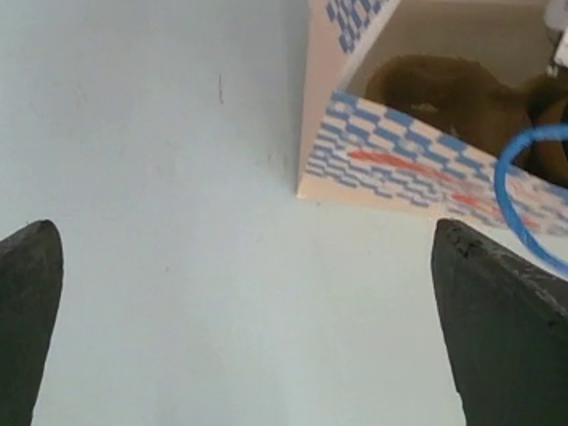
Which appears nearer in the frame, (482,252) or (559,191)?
(482,252)

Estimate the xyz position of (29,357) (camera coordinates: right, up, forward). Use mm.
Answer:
(-47, -27, 127)

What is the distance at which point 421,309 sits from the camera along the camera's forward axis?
1.773ft

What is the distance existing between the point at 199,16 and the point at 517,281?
511 millimetres

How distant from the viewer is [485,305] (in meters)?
0.118

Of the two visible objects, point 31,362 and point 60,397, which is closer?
point 31,362

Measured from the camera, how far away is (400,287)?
54.3 centimetres

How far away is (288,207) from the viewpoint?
0.552 metres

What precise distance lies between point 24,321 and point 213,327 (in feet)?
1.387

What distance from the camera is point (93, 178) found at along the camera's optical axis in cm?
55.6

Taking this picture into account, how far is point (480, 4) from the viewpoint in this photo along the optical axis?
0.525 metres

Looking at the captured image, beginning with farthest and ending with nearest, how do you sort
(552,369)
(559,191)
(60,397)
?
(60,397) → (559,191) → (552,369)

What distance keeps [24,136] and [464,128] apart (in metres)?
0.355

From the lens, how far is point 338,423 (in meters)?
0.530

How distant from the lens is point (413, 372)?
0.534 meters

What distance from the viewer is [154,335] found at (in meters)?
0.539

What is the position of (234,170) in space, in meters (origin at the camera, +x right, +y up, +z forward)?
(-0.041, 0.035, 0.556)

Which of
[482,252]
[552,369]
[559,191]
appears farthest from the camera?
[559,191]

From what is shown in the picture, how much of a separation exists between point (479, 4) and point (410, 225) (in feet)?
0.589

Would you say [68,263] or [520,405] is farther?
[68,263]

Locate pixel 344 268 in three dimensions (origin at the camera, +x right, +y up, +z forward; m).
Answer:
(0.047, -0.042, 0.545)

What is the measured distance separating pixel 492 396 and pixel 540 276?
22 millimetres

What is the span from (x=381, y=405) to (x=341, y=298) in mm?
84
